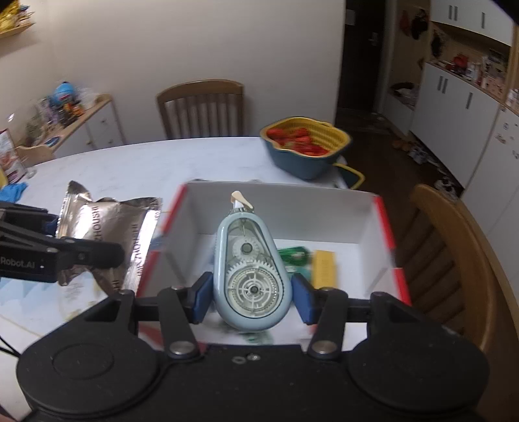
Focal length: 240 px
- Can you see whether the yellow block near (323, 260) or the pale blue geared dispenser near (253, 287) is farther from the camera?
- The yellow block
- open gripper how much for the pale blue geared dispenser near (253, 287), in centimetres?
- 4.0cm
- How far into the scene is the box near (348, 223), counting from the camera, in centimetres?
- 35.4cm
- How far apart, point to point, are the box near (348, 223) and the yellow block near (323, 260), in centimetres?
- 7.5cm
